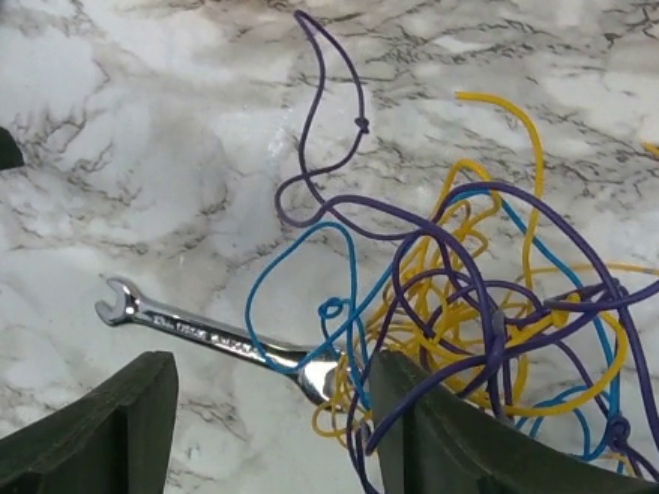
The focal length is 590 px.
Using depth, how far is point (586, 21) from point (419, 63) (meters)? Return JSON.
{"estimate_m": 0.063}
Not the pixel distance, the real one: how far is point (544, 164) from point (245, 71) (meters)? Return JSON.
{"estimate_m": 0.142}
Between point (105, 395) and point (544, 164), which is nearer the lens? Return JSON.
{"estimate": "point (105, 395)"}
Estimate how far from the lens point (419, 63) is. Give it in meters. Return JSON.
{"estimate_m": 0.250}
